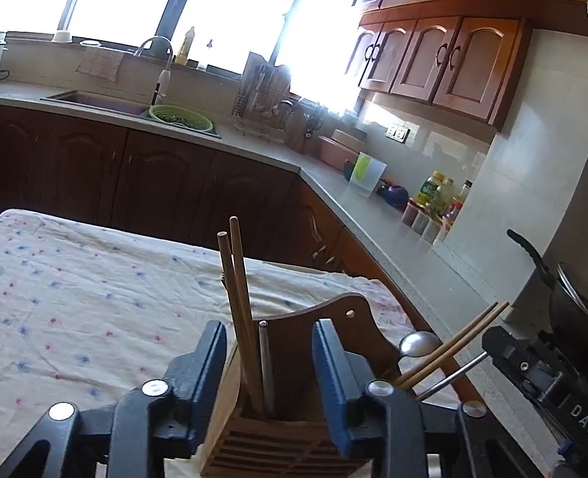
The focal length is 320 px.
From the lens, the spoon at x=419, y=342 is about 10.1 inches away.
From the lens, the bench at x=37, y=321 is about 10.5 inches away.
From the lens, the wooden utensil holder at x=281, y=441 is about 7.7 inches away.
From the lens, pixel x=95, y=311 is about 12.9 inches away.
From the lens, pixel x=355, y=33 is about 64.7 inches away.
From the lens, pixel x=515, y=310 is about 27.8 inches away.
